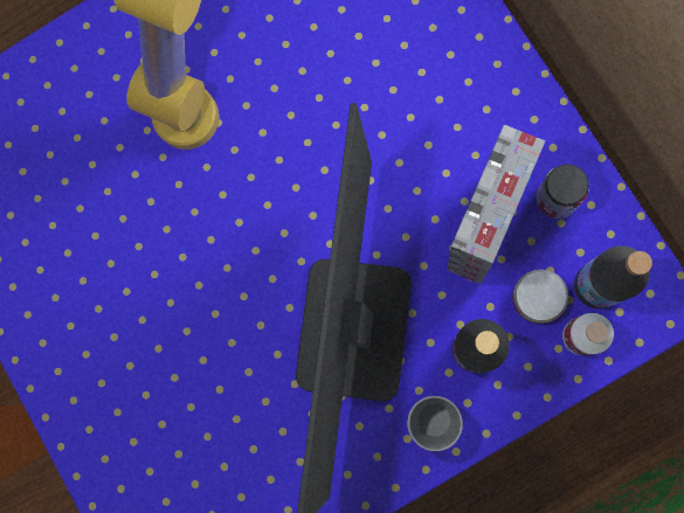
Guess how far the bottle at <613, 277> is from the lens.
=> ~129cm
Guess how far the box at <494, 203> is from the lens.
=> ~125cm
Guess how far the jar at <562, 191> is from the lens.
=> ~142cm
